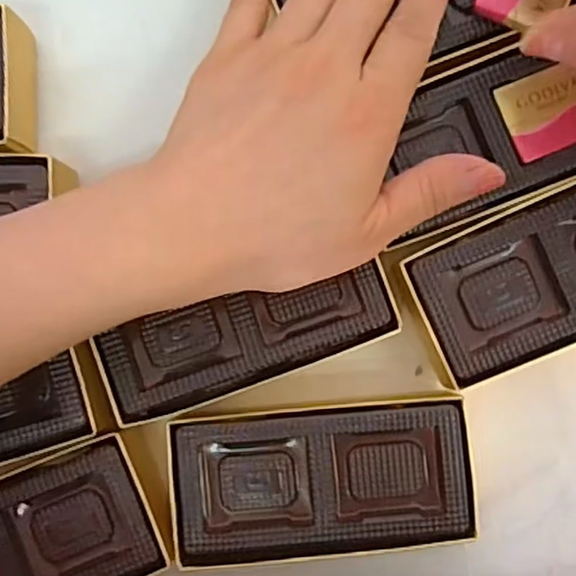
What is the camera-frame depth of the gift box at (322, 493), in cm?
27.2
